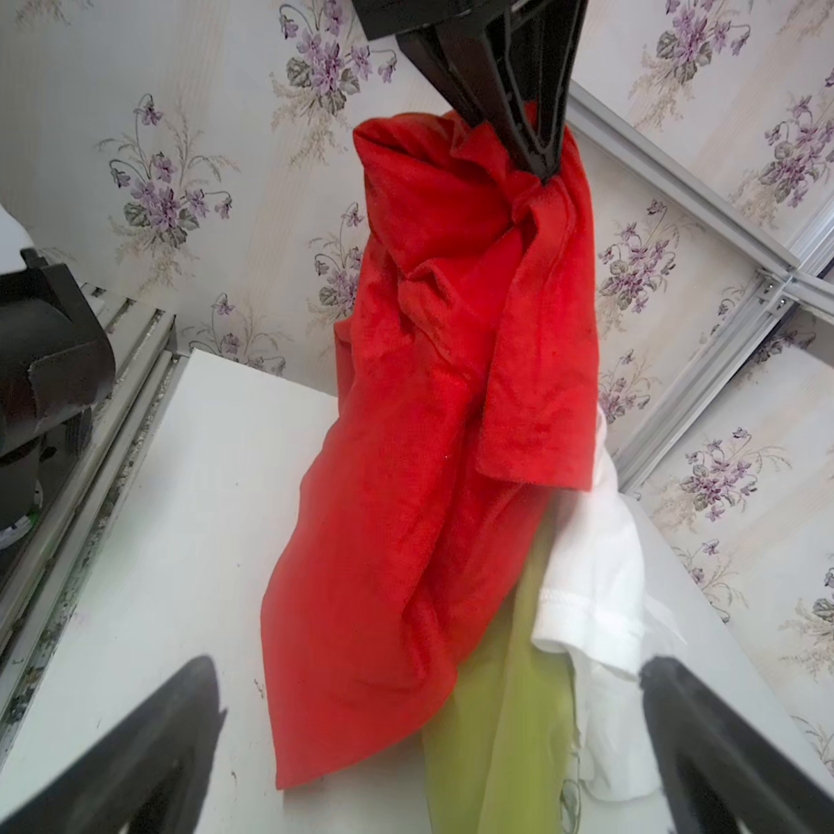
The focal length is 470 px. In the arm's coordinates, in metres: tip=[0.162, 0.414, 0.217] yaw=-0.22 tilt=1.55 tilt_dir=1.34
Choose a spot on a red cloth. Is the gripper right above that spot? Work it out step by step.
Red cloth: pixel (468, 349)
Where the gripper would land: below the picture
Error right in the picture ≈ 0.010 m
Error up in the picture ≈ 0.126 m
Picture right, in the arm's axes = (cos(yaw), sin(yaw)) = (cos(-0.22), sin(-0.22)) = (0.976, -0.218)
Picture up, in the arm's axes = (-sin(yaw), cos(yaw)) = (0.218, 0.976)
Move = error right × picture right + error up × picture up = 0.010 × (0.976, -0.218) + 0.126 × (0.218, 0.976) = (0.037, 0.121) m
Target = tip + move = (0.162, 0.414) + (0.037, 0.121) = (0.199, 0.535) m
Distance to move = √(0.037² + 0.121²) = 0.127 m
Lined up (within 0.02 m)? 0.127 ≥ 0.02, so no
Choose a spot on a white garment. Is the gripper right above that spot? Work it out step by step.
White garment: pixel (597, 620)
Where the gripper would land: below the picture
Error right in the picture ≈ 0.095 m
Error up in the picture ≈ 0.070 m
Picture right, in the arm's axes = (cos(yaw), sin(yaw)) = (cos(-0.22), sin(-0.22)) = (0.976, -0.218)
Picture up, in the arm's axes = (-sin(yaw), cos(yaw)) = (0.218, 0.976)
Move = error right × picture right + error up × picture up = 0.095 × (0.976, -0.218) + 0.070 × (0.218, 0.976) = (0.108, 0.048) m
Target = tip + move = (0.162, 0.414) + (0.108, 0.048) = (0.270, 0.462) m
Distance to move = √(0.108² + 0.048²) = 0.118 m
Lined up (within 0.02 m)? 0.118 ≥ 0.02, so no
